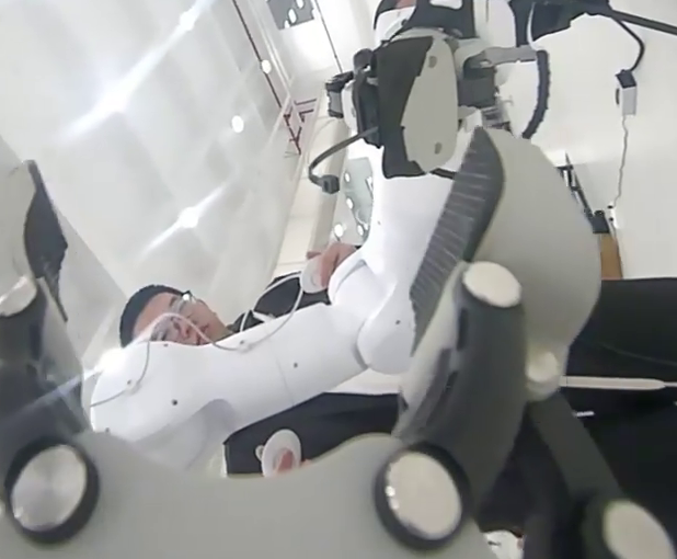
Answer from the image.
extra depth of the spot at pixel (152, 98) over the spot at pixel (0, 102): 1.6 m
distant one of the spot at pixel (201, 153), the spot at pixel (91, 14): The spot at pixel (201, 153)
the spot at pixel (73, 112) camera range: 4.6 m
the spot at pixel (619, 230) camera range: 4.1 m
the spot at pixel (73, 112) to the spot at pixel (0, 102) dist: 0.8 m
